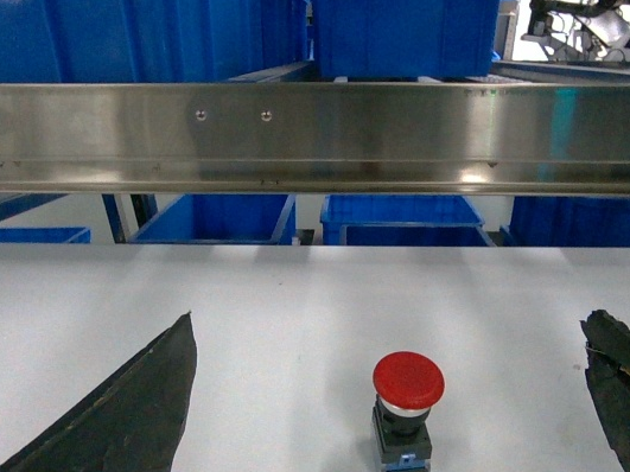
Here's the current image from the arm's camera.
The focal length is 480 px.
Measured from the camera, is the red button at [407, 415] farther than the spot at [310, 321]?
no
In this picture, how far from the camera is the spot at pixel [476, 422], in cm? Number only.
31.2
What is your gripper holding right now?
The gripper isn't holding anything.
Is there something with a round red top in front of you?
Yes, there is an object with a round red top on the white surface.
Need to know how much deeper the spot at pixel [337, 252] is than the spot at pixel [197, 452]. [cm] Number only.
19.3
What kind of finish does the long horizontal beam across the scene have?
Shiny brushed metal
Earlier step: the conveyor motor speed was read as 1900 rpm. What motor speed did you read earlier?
1900 rpm
